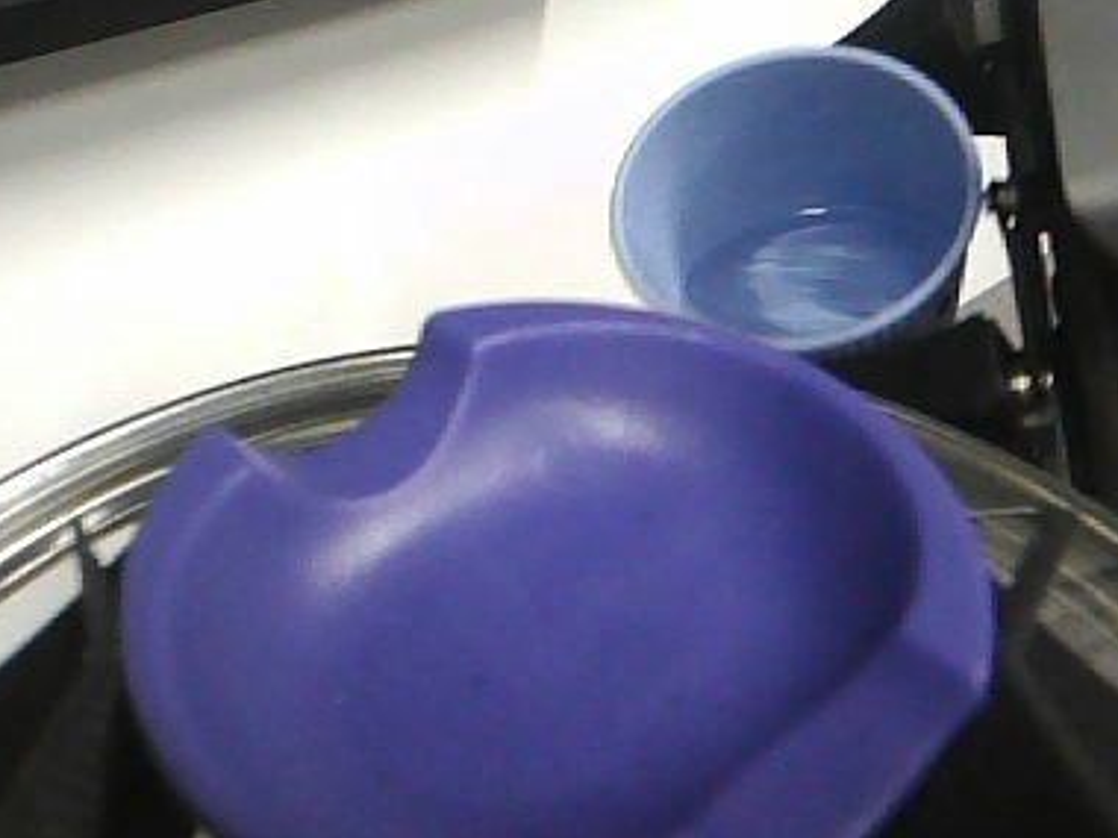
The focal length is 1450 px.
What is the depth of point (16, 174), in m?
0.49
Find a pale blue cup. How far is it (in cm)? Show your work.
Pixel: (798, 189)
Edges: (626, 152), (970, 234)
Apparent size = √((970 − 626)² + (234 − 152)²) = 354 px
Actual size ≈ 8.1 cm
Depth = focal length × actual size / apparent size = 1450 × 8.1 / 354 = 33.2 cm
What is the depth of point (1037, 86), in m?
0.32
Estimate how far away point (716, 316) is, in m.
0.34
